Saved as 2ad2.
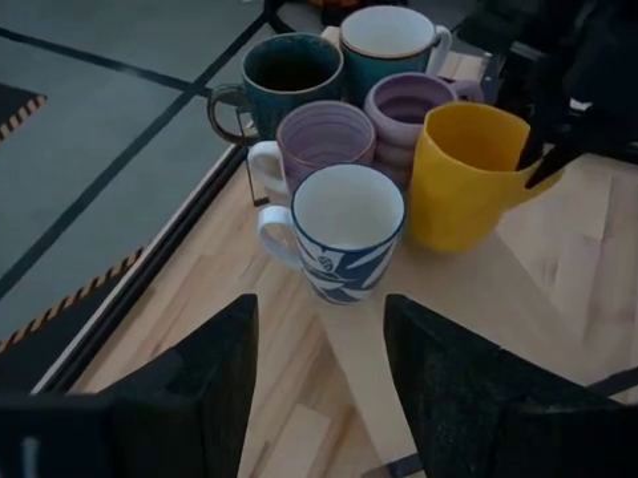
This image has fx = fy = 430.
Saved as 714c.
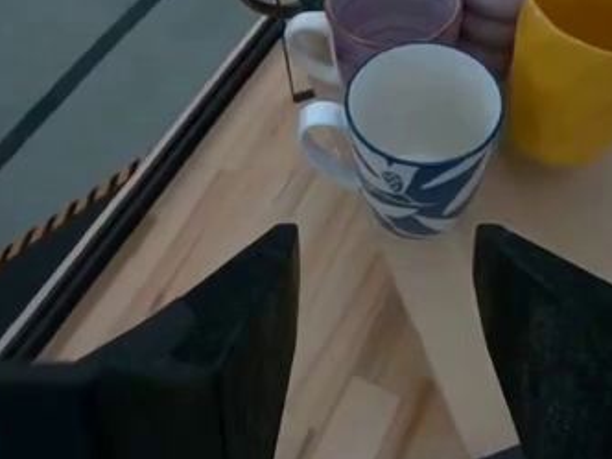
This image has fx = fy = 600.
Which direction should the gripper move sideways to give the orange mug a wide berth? Left
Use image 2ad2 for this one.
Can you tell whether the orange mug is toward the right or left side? Right
